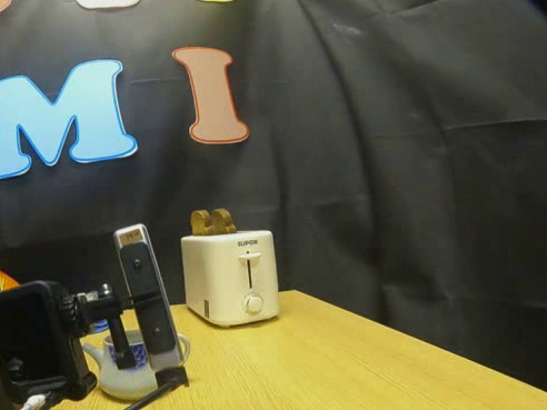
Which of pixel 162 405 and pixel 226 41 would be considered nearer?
pixel 162 405

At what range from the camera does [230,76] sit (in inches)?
34.51

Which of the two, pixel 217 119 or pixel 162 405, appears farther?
pixel 217 119

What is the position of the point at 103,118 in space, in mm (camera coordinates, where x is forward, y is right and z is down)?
(714, -355, -235)

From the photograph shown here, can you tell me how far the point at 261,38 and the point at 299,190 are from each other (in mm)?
513

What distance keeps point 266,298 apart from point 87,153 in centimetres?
50.2

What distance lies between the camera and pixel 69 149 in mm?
668

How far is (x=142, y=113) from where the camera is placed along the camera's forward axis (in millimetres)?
755

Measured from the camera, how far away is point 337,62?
0.88 m

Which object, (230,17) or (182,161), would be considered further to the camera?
(230,17)

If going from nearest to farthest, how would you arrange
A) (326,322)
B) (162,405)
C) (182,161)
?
(162,405)
(326,322)
(182,161)

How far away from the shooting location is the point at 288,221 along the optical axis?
0.85m

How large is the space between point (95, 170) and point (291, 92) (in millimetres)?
554

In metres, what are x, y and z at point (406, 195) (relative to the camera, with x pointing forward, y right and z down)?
(0.746, 0.298, -0.038)

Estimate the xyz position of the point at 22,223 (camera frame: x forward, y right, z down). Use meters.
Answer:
(0.599, -0.510, 0.028)

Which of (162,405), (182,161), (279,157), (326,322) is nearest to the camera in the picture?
(162,405)

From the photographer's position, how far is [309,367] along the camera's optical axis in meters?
0.35

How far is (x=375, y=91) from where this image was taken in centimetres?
81.0

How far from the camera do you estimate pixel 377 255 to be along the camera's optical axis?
0.78 m

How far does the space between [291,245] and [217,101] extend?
1.386ft

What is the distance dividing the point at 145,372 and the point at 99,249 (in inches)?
18.28

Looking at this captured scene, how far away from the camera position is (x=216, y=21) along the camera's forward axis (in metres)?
0.91

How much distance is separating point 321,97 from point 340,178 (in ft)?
0.79
